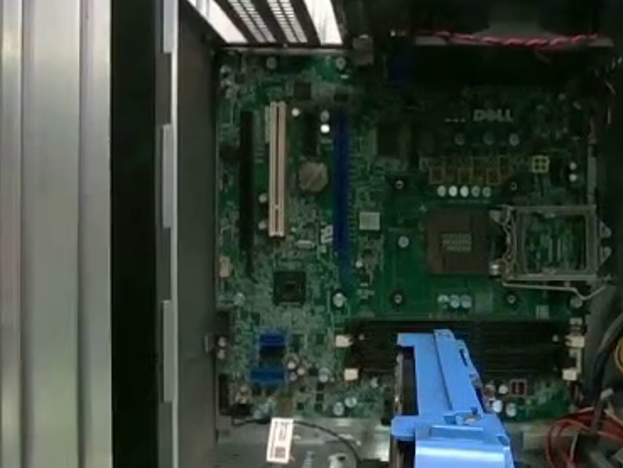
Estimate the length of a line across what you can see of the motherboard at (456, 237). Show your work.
Real span ~ 24.6 cm
Opposite edges: (219, 236), (605, 239)
Apparent span = sqrt((605 - 219)**2 + (239 - 236)**2) = 386 px
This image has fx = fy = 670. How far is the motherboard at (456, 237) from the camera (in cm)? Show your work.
Depth = focal length * real span / apparent span = 670 * 24.6 / 386 = 42.7 cm
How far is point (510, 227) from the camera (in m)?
0.434
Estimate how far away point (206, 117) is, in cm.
41.3
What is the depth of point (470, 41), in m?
0.294
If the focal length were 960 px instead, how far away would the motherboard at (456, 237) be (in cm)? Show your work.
Depth = focal length * real span / apparent span = 960 * 24.6 / 386 = 61.2 cm
